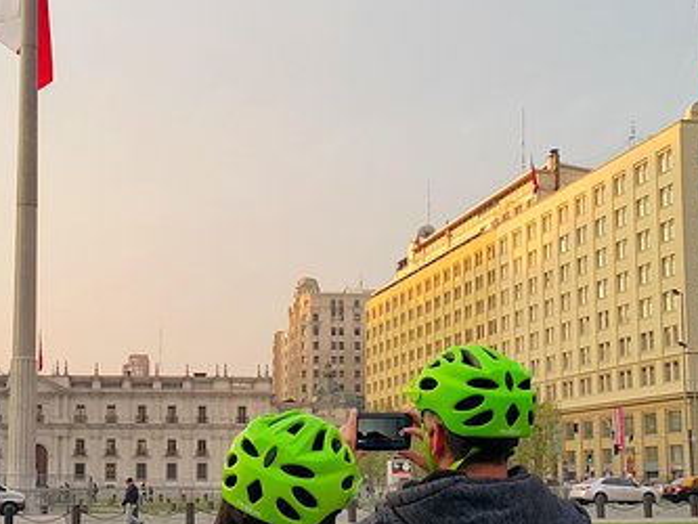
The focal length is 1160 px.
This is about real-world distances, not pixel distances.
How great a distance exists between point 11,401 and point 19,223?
25.6 feet

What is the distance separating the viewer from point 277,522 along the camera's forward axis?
2870 millimetres

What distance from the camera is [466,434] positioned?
10.5 feet

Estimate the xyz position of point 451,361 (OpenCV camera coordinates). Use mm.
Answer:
(292, 288, 3379)

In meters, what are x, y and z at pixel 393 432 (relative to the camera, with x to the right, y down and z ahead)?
(0.13, 0.53, 3.61)

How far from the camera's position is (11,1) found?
43836mm

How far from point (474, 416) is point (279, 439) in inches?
22.4

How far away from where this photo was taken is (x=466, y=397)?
3.26 meters

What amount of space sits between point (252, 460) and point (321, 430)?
203mm

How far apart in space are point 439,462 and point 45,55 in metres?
45.0

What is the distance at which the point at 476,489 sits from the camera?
3.03m

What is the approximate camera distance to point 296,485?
2877 mm

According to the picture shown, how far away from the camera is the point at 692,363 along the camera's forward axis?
81.7 metres

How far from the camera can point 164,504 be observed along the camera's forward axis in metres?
60.8

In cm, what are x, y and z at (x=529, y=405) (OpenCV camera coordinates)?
(50, 40, 329)

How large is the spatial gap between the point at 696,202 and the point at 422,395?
274ft

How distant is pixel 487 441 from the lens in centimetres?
322

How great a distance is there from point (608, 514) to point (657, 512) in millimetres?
2502
